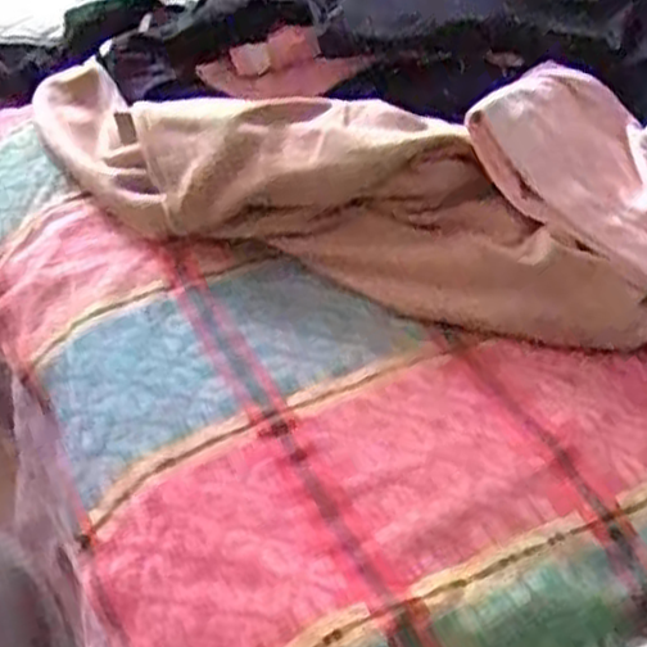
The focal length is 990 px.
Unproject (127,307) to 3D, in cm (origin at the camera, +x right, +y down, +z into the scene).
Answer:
(-15.7, -1.3, 78.5)

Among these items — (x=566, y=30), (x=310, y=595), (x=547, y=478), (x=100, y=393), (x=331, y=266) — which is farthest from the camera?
(x=566, y=30)

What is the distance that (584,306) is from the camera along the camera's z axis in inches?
29.61

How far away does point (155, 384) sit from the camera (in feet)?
2.37

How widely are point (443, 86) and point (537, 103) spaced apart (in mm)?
173

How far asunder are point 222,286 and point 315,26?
12.62 inches

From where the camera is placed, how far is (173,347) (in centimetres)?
73.8

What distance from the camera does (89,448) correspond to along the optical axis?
0.71 m

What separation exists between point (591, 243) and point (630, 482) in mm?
195

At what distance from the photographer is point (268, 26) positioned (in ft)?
3.22

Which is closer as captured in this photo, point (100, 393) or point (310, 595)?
point (310, 595)

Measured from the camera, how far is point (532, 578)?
0.61 metres

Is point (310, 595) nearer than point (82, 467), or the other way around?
point (310, 595)

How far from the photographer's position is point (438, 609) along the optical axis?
0.58 metres

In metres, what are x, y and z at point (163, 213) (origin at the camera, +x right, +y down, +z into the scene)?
(-0.131, -0.089, 0.797)

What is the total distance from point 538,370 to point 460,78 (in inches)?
14.57

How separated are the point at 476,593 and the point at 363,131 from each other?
378 mm

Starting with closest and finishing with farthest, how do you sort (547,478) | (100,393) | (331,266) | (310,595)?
(310,595) → (547,478) → (100,393) → (331,266)

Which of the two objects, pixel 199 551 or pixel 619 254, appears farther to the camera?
pixel 619 254

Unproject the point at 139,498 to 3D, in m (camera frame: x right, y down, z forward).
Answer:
(-0.123, 0.117, 0.665)

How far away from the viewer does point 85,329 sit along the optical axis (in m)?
0.77

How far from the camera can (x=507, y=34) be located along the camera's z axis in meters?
0.96

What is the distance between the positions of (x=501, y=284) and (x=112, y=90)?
1.484ft
